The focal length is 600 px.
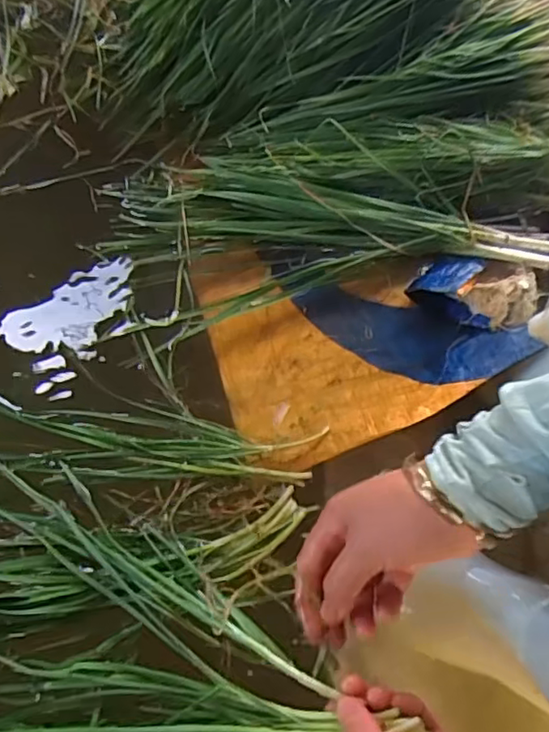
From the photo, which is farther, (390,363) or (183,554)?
(390,363)

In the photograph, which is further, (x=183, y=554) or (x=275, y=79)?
(x=275, y=79)

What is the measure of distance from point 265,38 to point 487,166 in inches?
11.33

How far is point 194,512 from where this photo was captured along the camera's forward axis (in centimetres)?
46.7

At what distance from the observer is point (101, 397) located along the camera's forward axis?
506 millimetres

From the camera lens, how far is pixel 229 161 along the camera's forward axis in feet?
2.08

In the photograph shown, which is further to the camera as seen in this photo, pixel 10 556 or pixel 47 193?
pixel 47 193

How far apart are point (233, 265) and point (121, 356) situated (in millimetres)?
144

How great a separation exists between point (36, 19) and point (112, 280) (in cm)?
46.9

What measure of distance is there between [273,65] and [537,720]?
0.65 m

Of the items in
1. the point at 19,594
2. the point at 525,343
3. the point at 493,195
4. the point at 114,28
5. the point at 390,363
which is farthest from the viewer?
the point at 114,28

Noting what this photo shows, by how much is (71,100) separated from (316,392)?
467 mm

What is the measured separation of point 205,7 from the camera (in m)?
0.65

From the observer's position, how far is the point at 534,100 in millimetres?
630

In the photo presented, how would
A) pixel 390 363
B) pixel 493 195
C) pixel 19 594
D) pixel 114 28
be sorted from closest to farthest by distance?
pixel 19 594
pixel 390 363
pixel 493 195
pixel 114 28

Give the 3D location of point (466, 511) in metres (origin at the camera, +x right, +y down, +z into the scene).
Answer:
(0.105, 0.078, 0.337)

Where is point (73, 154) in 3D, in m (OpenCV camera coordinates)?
(-0.224, -0.237, 0.646)

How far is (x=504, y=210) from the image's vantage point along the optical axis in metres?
0.61

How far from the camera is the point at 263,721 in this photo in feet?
1.19

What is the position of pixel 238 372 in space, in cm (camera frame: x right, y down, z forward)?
(-3.3, 0.5, 55.0)

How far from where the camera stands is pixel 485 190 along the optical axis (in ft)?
1.96

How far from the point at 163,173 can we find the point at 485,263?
345 mm

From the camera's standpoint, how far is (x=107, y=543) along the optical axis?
449 millimetres
